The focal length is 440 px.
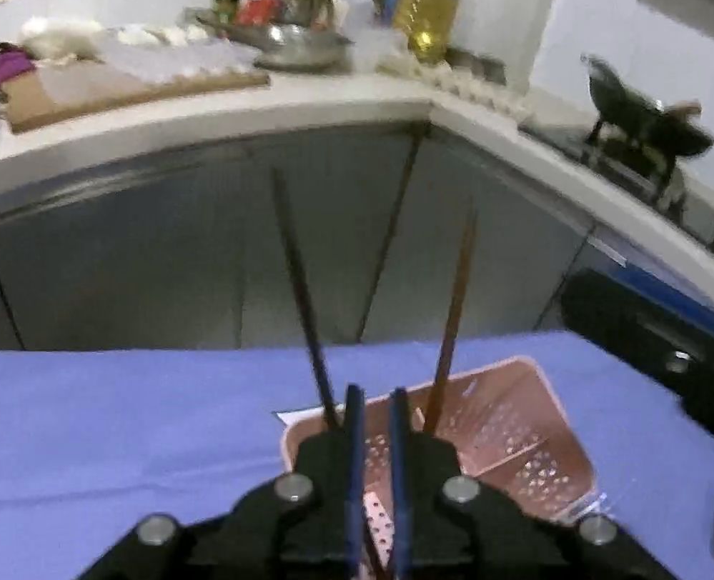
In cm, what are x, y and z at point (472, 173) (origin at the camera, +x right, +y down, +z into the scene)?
(20.8, -21.4, 76.4)

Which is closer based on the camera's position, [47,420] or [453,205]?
[47,420]

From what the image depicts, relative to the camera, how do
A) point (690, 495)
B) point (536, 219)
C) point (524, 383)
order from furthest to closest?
point (536, 219)
point (690, 495)
point (524, 383)

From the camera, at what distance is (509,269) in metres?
0.769

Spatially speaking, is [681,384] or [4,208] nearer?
[681,384]

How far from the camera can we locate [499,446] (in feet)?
0.862

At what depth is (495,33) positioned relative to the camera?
100.8cm

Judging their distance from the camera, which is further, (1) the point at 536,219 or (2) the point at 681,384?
(1) the point at 536,219

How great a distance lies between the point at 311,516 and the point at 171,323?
63.8 cm

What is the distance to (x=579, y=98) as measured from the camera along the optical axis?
1.008 metres

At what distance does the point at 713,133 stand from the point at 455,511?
1.191 m

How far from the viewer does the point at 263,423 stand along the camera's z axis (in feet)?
1.030

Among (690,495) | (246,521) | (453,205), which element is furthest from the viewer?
(453,205)

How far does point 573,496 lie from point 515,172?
1.974 feet

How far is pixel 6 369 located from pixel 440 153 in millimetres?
761

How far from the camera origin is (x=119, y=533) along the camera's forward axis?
8.58 inches

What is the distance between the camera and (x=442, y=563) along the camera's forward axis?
64mm

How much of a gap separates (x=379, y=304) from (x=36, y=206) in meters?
0.798

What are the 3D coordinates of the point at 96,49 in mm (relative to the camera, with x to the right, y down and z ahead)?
(-455, -417, 583)

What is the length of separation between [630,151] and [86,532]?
1.040m

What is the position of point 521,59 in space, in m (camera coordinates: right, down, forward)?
(0.436, -0.625, 1.013)

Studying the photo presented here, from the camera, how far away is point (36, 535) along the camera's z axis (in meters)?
0.194

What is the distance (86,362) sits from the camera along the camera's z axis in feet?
1.029
